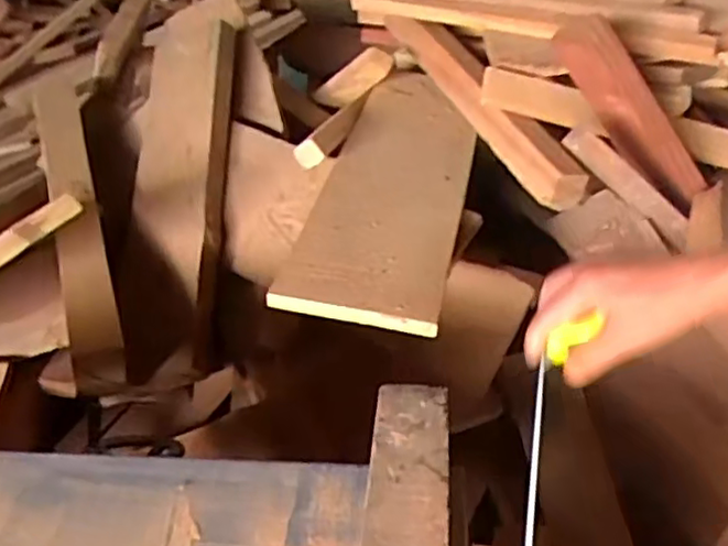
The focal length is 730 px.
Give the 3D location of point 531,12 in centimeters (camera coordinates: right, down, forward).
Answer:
(34.1, -53.1, 149.2)

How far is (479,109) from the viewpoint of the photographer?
138.0 cm

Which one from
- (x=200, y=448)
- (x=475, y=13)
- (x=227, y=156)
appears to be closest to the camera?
(x=200, y=448)

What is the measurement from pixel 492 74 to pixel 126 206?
2.428 feet

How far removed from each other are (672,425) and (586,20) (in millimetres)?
762

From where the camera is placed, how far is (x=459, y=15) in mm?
1625

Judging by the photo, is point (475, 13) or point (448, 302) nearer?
point (448, 302)

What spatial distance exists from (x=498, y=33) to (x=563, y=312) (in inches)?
44.43

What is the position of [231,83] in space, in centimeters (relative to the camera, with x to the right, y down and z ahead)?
(-27.3, -39.2, 151.0)

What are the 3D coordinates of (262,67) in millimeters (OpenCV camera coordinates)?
(-227, -460, 1639)

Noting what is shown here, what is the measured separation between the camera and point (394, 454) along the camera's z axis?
25.35 inches

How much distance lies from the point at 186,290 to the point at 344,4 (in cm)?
145.6

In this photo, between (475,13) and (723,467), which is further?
(475,13)

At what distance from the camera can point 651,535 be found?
4.026 feet

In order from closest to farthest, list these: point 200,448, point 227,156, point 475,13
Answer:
point 200,448 < point 227,156 < point 475,13

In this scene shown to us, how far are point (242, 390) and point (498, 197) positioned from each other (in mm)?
620

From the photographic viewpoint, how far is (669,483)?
123.3 cm

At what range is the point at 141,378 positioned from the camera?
45.63 inches

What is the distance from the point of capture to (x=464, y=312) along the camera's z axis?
1.15 metres

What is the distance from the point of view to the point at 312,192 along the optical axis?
1.30 metres

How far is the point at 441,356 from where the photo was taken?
3.817 feet

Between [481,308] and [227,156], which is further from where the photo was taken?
[227,156]

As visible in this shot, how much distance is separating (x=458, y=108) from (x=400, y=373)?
0.56 m
